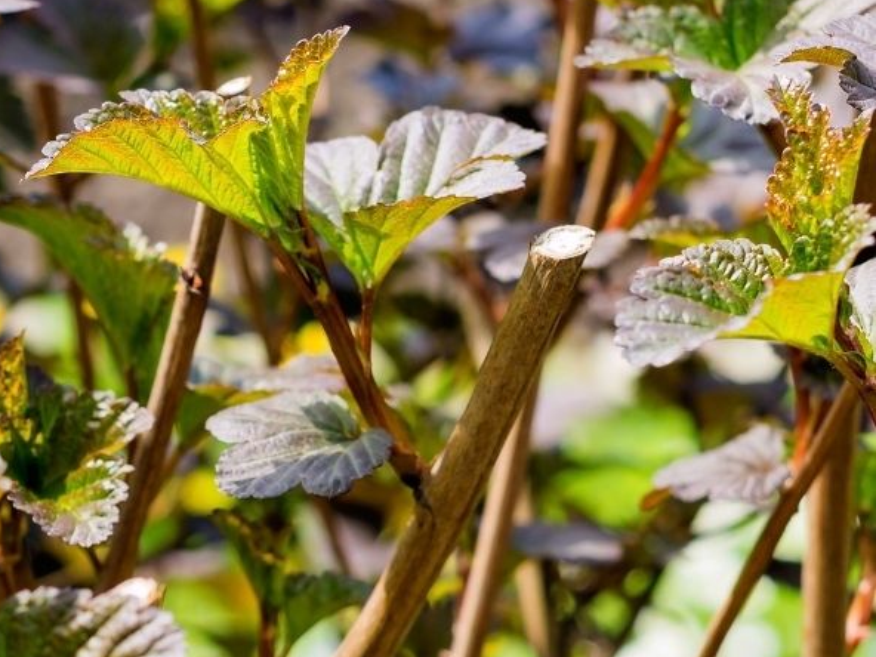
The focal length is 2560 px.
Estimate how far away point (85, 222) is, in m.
0.468
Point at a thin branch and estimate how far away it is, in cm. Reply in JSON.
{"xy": [422, 529], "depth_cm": 42.2}
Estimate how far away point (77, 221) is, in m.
0.467
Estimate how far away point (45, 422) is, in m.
0.422
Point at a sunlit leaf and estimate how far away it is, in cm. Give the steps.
Position in the image: (209, 141)
Edges: (31, 167), (304, 132)
Apparent size = √((304 − 31)² + (167 − 132)²) = 275 px
Actual size ≈ 4.2 cm
Depth = focal length × actual size / apparent size = 2560 × 4.2 / 275 = 39.1 cm
